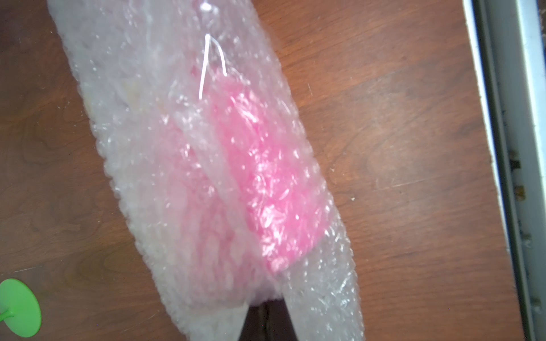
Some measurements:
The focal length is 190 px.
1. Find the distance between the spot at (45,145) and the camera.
7.9 in from the camera.
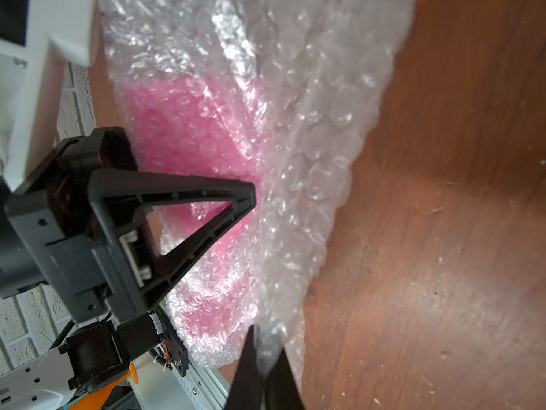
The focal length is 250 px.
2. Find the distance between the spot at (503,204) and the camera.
4.1 in from the camera.
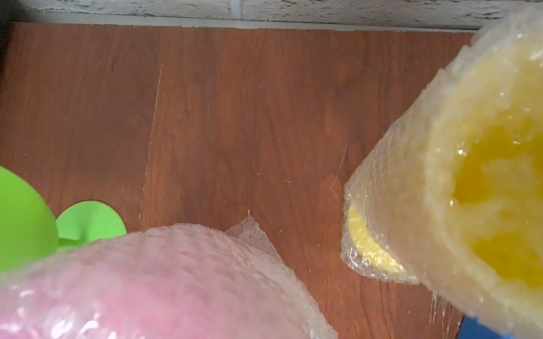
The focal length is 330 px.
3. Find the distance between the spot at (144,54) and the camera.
12.7 in from the camera.
